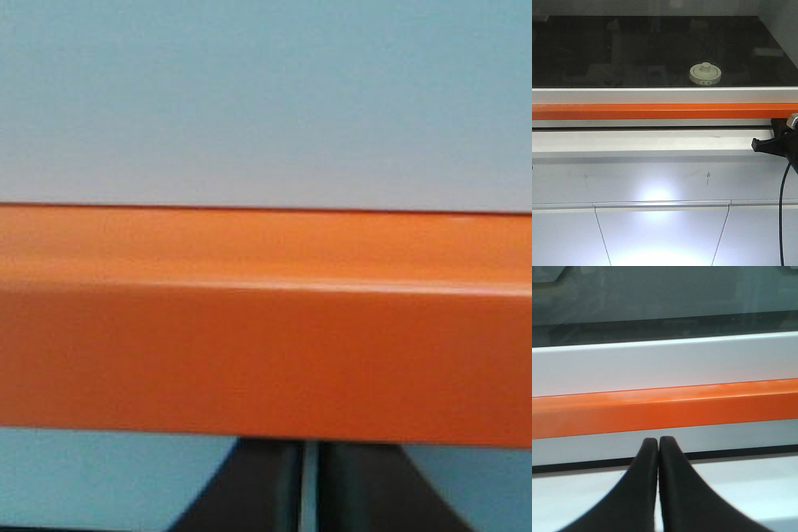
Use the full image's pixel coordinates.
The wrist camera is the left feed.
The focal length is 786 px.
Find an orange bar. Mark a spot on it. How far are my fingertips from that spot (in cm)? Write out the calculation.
Where the fingertips would meet: pixel (318, 443), depth ≈ 12.0 cm
Orange bar: pixel (311, 351), depth ≈ 9.0 cm
Ahead = object depth − fingertip depth = 9.0 − 12.0 = -3.0 cm
Right of the fingertips ≈ -0.1 cm
Down from the fingertips ≈ -1.8 cm
Total distance = √(ahead² + right² + down²) = √((-3.0)² + (-0.1)² + (-1.8)²) = 3.5 cm
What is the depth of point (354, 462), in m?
0.092
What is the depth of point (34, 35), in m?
0.103
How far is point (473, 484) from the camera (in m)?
0.131
